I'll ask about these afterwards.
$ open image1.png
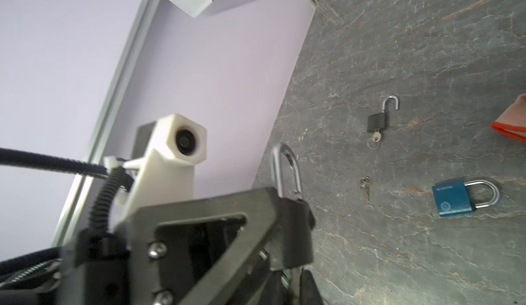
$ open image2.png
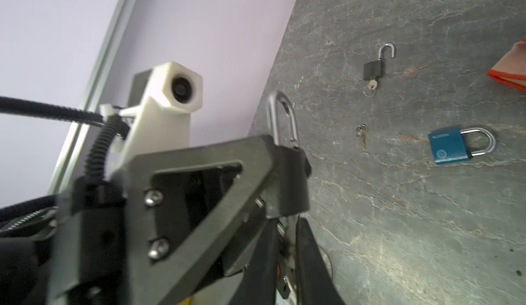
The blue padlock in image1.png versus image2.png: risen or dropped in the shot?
dropped
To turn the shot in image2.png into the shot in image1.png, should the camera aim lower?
no
